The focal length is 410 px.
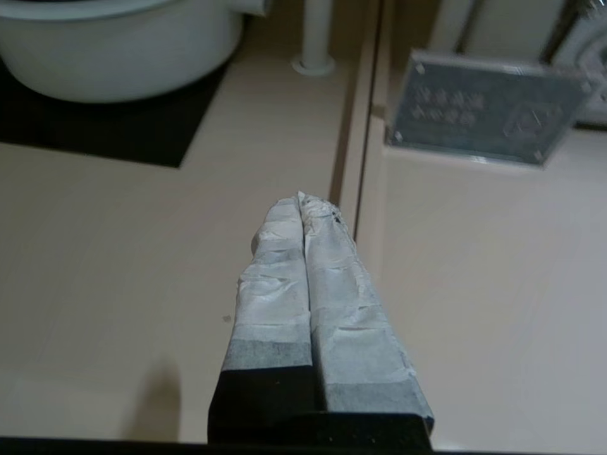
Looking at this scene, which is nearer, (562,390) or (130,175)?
(562,390)

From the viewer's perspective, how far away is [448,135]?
0.41m

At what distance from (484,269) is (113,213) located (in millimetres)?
322

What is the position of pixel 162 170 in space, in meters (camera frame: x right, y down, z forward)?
(-0.140, -0.057, 0.390)

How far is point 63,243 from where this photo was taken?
0.33 meters

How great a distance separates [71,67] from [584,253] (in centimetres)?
51.4

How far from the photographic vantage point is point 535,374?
0.29 meters

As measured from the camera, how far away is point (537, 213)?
0.38 metres

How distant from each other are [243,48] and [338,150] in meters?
0.23

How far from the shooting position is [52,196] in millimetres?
361

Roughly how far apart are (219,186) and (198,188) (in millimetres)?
20

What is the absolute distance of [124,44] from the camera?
40.1 centimetres

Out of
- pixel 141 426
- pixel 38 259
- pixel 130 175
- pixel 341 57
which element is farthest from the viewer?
pixel 341 57

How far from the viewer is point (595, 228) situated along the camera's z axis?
37.3cm

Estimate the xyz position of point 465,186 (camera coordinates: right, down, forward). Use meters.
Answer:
(0.152, -0.039, 0.398)

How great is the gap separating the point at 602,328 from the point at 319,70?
0.39 metres

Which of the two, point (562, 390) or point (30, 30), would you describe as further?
point (30, 30)

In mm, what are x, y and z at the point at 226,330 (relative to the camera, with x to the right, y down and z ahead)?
(-57, 75, 293)

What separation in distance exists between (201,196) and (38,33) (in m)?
0.23

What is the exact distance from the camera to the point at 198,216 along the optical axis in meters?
0.36

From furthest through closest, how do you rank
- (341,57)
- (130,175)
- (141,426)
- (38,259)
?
(341,57) → (130,175) → (38,259) → (141,426)

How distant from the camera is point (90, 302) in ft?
0.98
